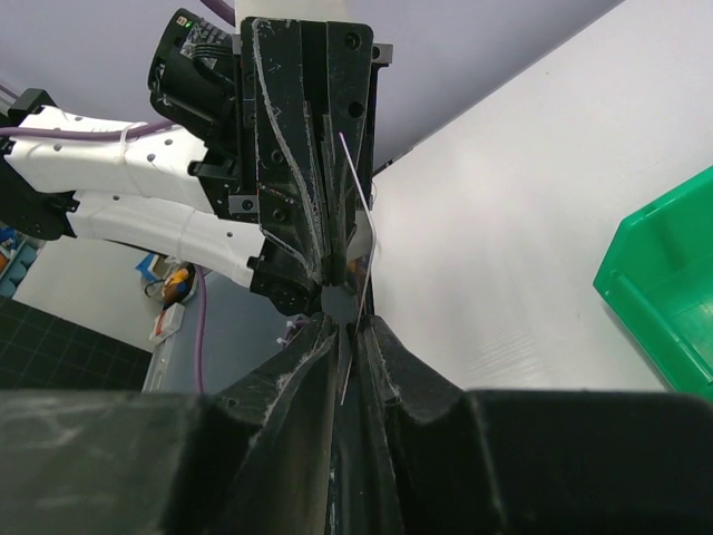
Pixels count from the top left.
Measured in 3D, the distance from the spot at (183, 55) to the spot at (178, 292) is 27.7 in.
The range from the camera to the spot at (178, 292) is 34.8 in.
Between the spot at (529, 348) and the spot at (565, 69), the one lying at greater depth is the spot at (565, 69).
